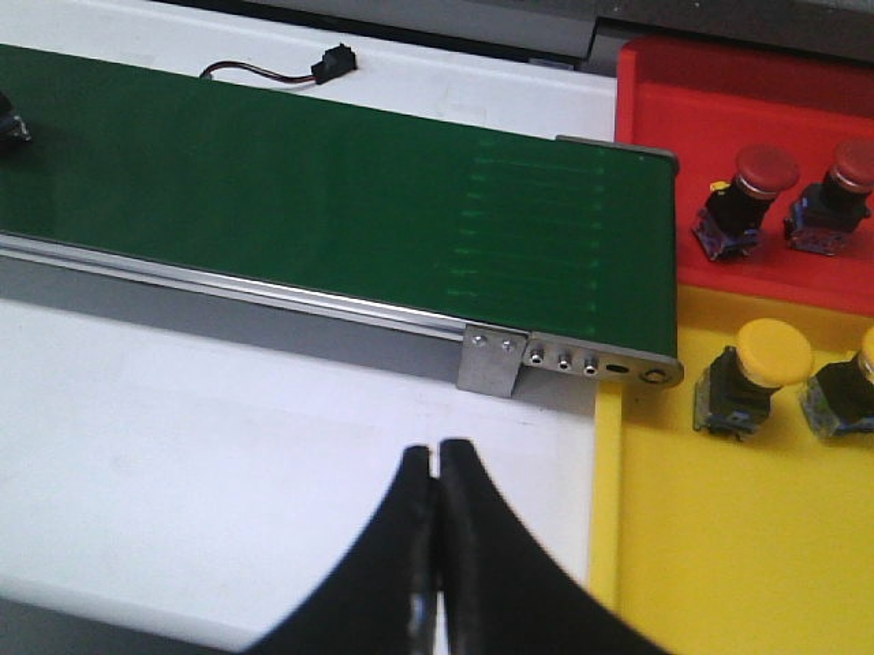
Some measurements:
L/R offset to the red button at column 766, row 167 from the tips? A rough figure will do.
right: 20cm
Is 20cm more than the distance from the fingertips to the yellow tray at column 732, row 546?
nope
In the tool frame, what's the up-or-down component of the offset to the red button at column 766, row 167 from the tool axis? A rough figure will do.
up: 1cm
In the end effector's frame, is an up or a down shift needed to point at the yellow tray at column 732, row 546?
down
